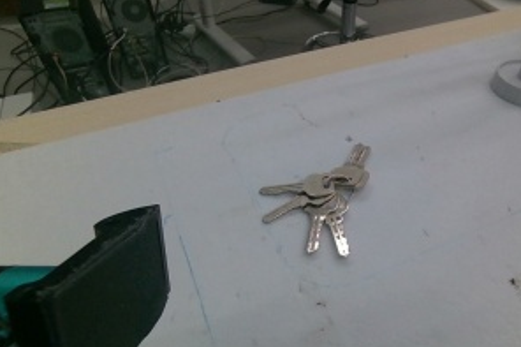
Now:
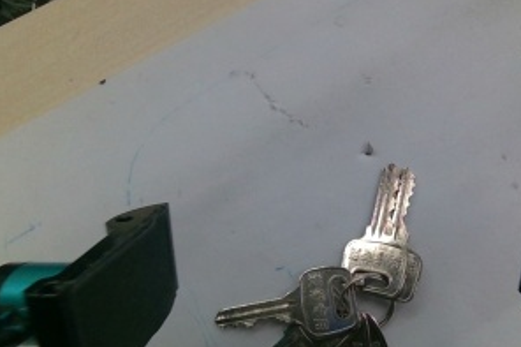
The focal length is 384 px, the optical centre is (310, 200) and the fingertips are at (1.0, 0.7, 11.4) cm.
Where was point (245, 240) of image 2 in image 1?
[280, 163]
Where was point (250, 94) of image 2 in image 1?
[292, 112]
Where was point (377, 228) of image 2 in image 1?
[348, 163]
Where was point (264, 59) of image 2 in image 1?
[301, 101]
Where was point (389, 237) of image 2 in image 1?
[354, 166]
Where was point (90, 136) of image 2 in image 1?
[207, 119]
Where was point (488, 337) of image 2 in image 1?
[401, 211]
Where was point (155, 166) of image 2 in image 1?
[239, 133]
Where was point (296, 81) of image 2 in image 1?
[316, 111]
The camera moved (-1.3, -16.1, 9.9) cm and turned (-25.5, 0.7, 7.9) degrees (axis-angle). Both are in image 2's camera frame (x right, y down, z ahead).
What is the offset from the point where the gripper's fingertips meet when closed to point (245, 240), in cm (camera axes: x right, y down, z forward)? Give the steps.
In image 1: (280, 163)
Lens distortion: small
With the camera's turn undone = (280, 163) rotated by (25.5, -0.7, -7.9) degrees = (251, -24)
Shift in y = -24 − 240 = -264 px
Pixels from centre = -24 − 200 = -224 px
Depth = (focal length × move down − pixels from centre × move ahead) ÷ shift = (384 × (-16.1) − (-224) × 9.9) ÷ (-264) = (-6182.4 − (-2217.6)) ÷ (-264) = -3964.8 ÷ (-264) = 15.0 cm
Right of the camera = (x − centre x) × depth ÷ focal length = (245 − 310) × 15.0 ÷ 384 = -2.5 cm
Down from the camera = (y − centre y) × depth ÷ focal length = (240 − 200) × 15.0 ÷ 384 = 1.6 cm
Offset = (right, down, depth) − fingertips = (-2.5, 1.6, 15.0) − (1.0, 0.7, 11.4) = (-3.5, 0.9, 3.6) cm
Would the fingertips close on that exact spot? no
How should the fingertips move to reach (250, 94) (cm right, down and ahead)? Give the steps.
In image 1: (292, 112)
Lens distortion: small
With the camera's turn undone = (292, 112) rotated by (25.5, -0.7, -7.9) degrees = (254, -99)
Shift in y = -99 − 94 = -193 px
Pixels from centre = -99 − 200 = -299 px
Depth = (focal length × move down − pixels from centre × move ahead) ÷ shift = (384 × (-16.1) − (-299) × 9.9) ÷ (-193) = (-6182.4 − (-2960.1)) ÷ (-193) = -3222.3 ÷ (-193) = 16.7 cm
Right of the camera = (x − centre x) × depth ÷ focal length = (250 − 310) × 16.7 ÷ 384 = -2.6 cm
Down from the camera = (y − centre y) × depth ÷ focal length = (94 − 200) × 16.7 ÷ 384 = -4.6 cm
Offset = (right, down, depth) − fingertips = (-2.6, -4.6, 16.7) − (1.0, 0.7, 11.4) = (-3.6, -5.3, 5.3) cm
Would the fingertips close on that exact spot? no
